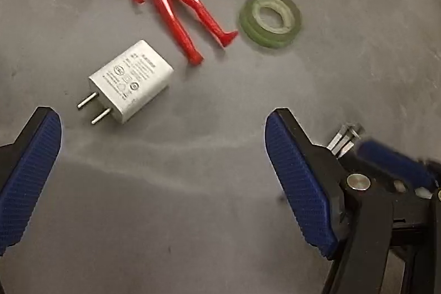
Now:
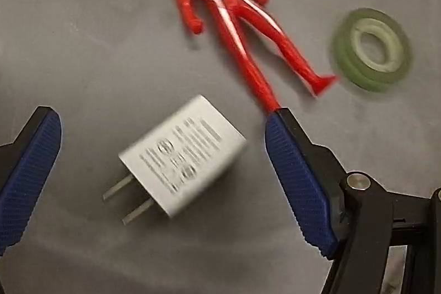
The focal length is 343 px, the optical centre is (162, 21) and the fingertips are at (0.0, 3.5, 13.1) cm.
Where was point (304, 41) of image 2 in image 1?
[217, 11]
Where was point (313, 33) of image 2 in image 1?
[225, 5]
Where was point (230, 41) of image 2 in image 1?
[163, 9]
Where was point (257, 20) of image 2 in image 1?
out of view
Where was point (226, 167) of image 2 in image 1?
[162, 87]
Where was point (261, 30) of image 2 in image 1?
[186, 2]
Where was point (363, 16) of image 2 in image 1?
out of view
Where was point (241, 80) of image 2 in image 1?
[170, 34]
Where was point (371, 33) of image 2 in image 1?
[270, 7]
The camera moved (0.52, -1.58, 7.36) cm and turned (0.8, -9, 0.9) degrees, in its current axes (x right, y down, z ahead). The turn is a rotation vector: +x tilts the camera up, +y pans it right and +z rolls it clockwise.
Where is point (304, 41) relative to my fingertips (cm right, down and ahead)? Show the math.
In image 1: (217, 11)
Lens distortion: too large to triangulate
Estimated depth: about 17.1 cm
Right of the camera: about 7.5 cm
Down from the camera: about 1.1 cm
From the fingertips = (right, down, depth) - fingertips = (7.5, 1.1, 17.1) - (0.0, 3.5, 13.1) = (7.5, -2.4, 4.0) cm
Would the fingertips close on that exact spot? no
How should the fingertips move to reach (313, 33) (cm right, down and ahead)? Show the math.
In image 1: (225, 5)
Lens distortion: too large to triangulate
Estimated depth: about 17.3 cm
Right of the camera: about 8.2 cm
Down from the camera: about 0.7 cm
From the fingertips = (right, down, depth) - fingertips = (8.2, 0.7, 17.3) - (0.0, 3.5, 13.1) = (8.2, -2.8, 4.2) cm
Would the fingertips close on that exact spot? no
